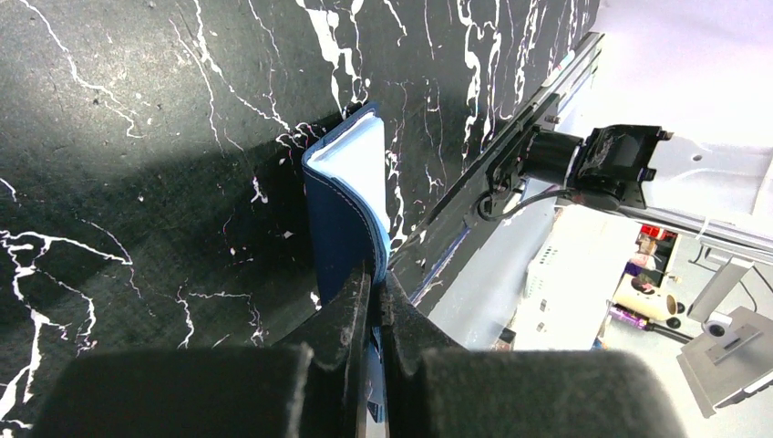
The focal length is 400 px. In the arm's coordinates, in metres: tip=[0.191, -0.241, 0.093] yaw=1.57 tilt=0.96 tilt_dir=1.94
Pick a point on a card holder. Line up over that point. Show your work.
Card holder: pixel (339, 205)
Spot straight below the gripper: (334, 250)
Gap right in the image ≈ 0.006 m
Gap up in the image ≈ 0.018 m
Image right, in the arm's axes = (cos(yaw), sin(yaw)) = (cos(1.57), sin(1.57)) = (0.001, 1.000)
Image up, in the arm's axes = (-sin(yaw), cos(yaw)) = (-1.000, 0.001)
Move = gap right × image right + gap up × image up = 0.006 × (0.001, 1.000) + 0.018 × (-1.000, 0.001) = (-0.018, 0.006) m
Target = tip + move = (0.191, -0.241) + (-0.018, 0.006) = (0.173, -0.235) m
Length of the move = √((-0.018)² + 0.006²) = 0.019 m
Lined up to begin with (within 0.02 m)? 0.019 < 0.02, so yes
